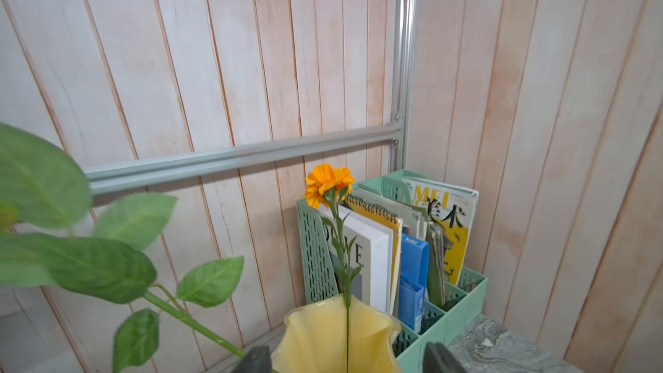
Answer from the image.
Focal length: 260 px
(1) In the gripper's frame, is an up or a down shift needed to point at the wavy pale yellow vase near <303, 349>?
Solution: down
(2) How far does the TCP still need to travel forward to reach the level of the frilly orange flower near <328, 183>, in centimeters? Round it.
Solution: 20 centimeters
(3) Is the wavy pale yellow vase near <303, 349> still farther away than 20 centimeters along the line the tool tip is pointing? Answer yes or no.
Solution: no
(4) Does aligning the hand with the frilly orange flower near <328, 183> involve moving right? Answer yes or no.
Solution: no
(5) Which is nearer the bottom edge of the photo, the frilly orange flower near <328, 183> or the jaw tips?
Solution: the jaw tips
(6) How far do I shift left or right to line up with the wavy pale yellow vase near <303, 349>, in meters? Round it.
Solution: 0.05 meters to the left
